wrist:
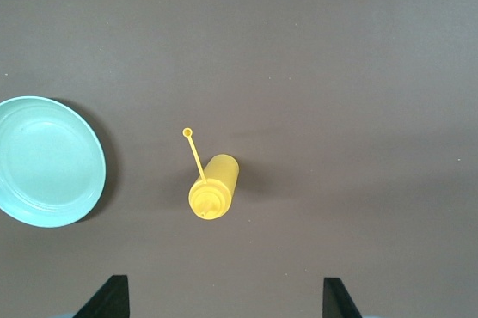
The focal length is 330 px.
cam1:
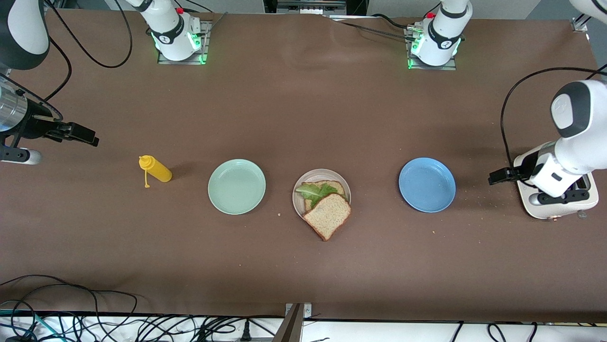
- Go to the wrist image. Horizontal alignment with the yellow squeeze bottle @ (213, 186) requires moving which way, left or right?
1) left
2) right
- 1
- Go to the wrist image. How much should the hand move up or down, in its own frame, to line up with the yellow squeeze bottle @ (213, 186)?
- Up 12 millimeters
